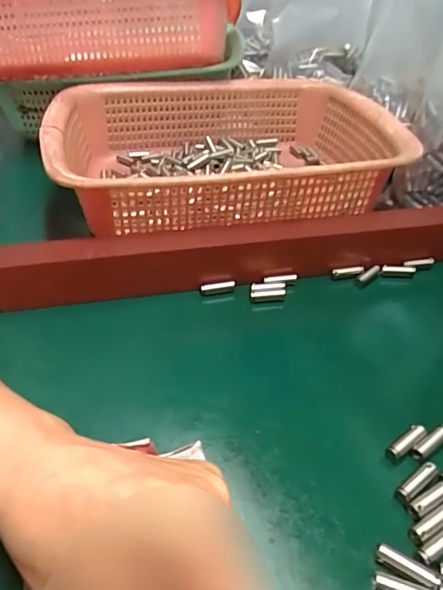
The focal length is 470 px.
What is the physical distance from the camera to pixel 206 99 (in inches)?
19.24

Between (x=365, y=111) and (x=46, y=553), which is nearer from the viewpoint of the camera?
(x=46, y=553)

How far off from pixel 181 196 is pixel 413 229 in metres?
0.174

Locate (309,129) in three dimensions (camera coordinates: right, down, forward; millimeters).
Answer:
(98, -185, 518)

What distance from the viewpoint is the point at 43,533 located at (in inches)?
6.02

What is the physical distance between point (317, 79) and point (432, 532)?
460mm

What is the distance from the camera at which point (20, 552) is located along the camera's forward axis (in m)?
0.154

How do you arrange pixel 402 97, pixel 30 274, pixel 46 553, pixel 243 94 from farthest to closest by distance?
1. pixel 243 94
2. pixel 402 97
3. pixel 30 274
4. pixel 46 553

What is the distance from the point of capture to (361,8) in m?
0.482

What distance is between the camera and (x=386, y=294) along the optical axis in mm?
375

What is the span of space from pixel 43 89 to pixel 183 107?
14.5 cm

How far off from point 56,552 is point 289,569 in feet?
0.330

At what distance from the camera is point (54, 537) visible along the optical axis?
15.3cm

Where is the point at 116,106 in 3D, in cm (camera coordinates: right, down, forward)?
(-10.7, -19.1, 47.3)

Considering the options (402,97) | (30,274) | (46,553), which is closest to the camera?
(46,553)

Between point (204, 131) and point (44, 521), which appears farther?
point (204, 131)

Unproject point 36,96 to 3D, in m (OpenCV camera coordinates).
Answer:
(-0.194, -0.208, 0.489)

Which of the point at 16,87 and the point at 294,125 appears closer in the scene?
the point at 16,87

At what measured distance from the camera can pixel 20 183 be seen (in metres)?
0.626

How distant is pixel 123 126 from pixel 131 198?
7.40 inches

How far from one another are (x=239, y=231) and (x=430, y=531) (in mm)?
210

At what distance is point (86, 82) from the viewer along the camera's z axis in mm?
463

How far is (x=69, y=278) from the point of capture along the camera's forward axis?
31.5cm
